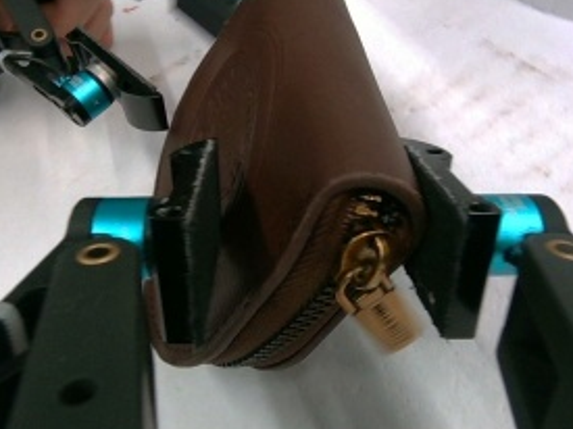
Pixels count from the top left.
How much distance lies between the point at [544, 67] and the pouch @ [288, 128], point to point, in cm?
11.7 cm.
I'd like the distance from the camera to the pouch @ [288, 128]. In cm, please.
9.0 cm.
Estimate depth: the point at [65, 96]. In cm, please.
14.5 cm.
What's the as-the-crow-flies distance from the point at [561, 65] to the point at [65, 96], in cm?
16.8 cm.
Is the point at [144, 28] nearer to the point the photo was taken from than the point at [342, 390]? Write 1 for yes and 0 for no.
0
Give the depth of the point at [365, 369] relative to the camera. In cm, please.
11.8 cm.
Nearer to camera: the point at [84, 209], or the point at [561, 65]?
The point at [84, 209].
